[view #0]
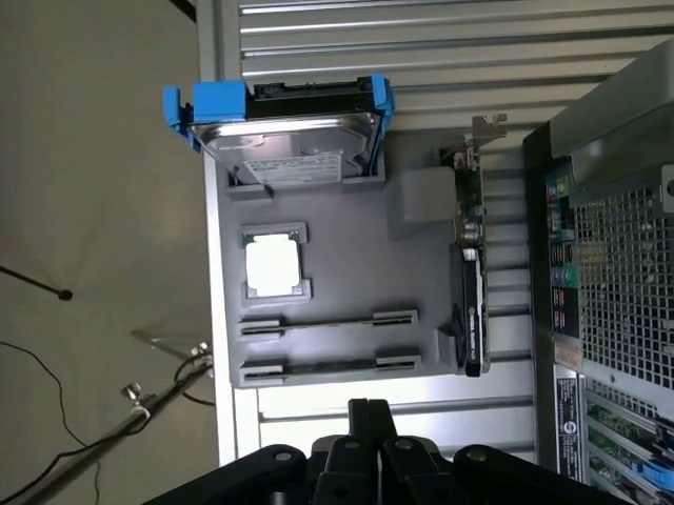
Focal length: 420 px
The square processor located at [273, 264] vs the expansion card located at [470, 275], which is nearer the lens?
the expansion card
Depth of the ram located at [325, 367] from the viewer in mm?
346 millimetres
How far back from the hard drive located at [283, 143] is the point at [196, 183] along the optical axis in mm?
999 millimetres
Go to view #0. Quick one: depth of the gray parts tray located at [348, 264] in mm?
354 millimetres
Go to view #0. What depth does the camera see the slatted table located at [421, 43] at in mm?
368 millimetres
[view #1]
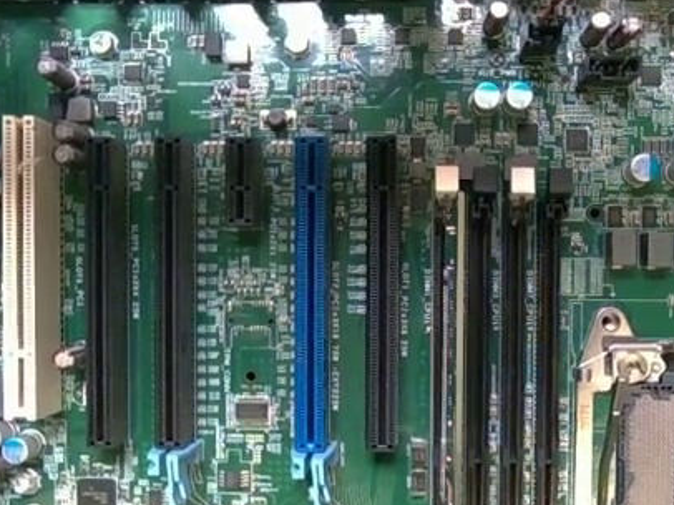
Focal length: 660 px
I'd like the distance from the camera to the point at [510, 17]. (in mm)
193 millimetres
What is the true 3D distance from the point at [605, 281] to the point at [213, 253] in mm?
117 millimetres
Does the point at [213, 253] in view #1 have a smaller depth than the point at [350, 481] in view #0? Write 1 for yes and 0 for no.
0
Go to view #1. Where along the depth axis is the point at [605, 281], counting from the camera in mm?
187 millimetres
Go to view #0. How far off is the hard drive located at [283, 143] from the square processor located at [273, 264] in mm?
131 millimetres
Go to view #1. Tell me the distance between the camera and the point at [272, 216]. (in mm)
200 millimetres
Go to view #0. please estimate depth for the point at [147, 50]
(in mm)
1255 millimetres
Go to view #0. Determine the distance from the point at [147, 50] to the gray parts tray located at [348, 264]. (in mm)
1253 millimetres
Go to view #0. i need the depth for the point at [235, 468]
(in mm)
95 millimetres
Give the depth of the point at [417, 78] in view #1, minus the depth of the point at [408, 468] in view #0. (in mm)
101 millimetres
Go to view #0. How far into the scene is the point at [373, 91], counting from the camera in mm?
202 millimetres
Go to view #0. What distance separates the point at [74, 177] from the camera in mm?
1241 millimetres
